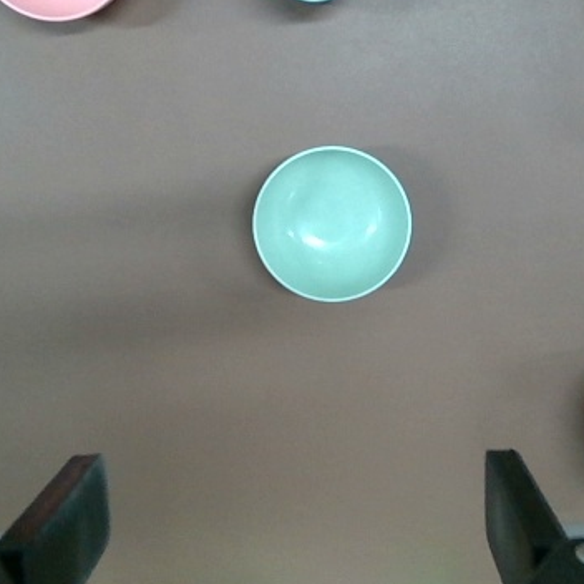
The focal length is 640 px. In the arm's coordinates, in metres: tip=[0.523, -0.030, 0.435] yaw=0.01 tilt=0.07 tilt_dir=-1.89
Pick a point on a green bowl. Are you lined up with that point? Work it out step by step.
Green bowl: at (330, 219)
Spot straight below the gripper: (335, 204)
Gap right in the picture ≈ -0.004 m
Gap up in the picture ≈ -0.013 m
Picture right, in the arm's axes = (cos(yaw), sin(yaw)) = (cos(0.01), sin(0.01)) = (1.000, 0.010)
Picture up, in the arm's axes = (-sin(yaw), cos(yaw)) = (-0.010, 1.000)
Move = gap right * picture right + gap up * picture up = -0.004 * (1.000, 0.010) + (-0.013) * (-0.010, 1.000) = (-0.004, -0.013) m
Target = tip + move = (0.523, -0.030) + (-0.004, -0.013) = (0.519, -0.043) m
Distance to move = sqrt((-0.004)^2 + (-0.013)^2) = 0.014 m
Lined up (within 0.02 m)? 0.014 < 0.02, so yes
